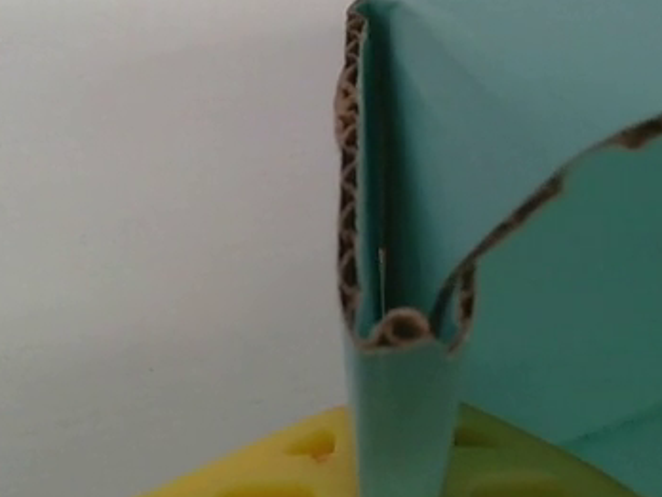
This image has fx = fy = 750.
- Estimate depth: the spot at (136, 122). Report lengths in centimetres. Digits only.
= 17.4
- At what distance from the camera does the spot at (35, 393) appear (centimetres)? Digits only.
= 14.6
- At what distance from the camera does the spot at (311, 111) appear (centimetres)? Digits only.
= 17.9
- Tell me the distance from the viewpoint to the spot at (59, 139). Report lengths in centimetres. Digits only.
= 17.1
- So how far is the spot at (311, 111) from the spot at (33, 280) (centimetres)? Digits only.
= 7.2
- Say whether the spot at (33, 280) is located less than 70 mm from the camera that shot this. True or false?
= False.
